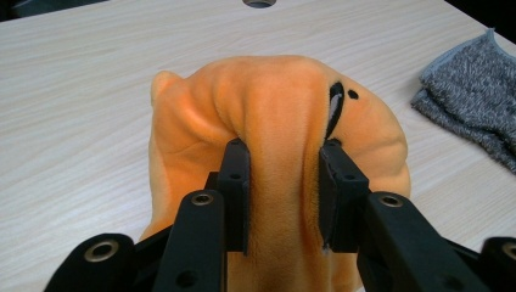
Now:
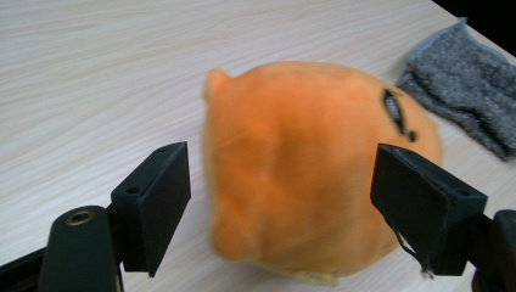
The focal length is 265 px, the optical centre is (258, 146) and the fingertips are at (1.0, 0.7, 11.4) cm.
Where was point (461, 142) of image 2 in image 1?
[482, 165]
